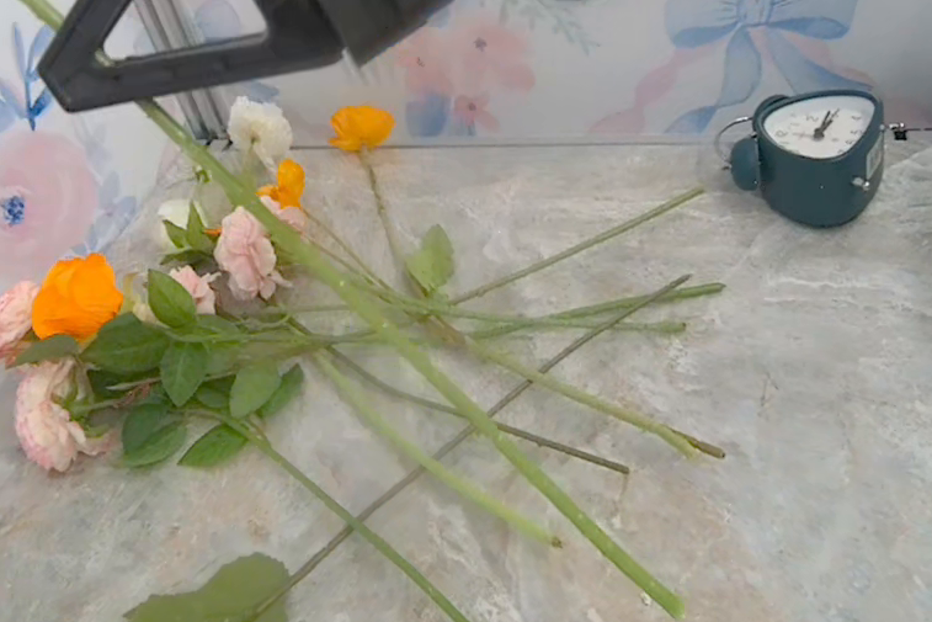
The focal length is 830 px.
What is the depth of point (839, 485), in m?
0.447
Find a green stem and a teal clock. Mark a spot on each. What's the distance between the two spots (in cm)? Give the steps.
Green stem: pixel (452, 479), depth ≈ 49.1 cm
Teal clock: pixel (805, 155), depth ≈ 56.0 cm
Difference across the image ≈ 30.7 cm
Depth difference = 56.0 - 49.1 = 6.9 cm
Distance = sqrt(difference across the image^2 + depth difference^2) = sqrt(30.7^2 + 6.9^2) = 31.5 cm
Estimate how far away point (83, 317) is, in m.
0.591
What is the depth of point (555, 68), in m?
0.759
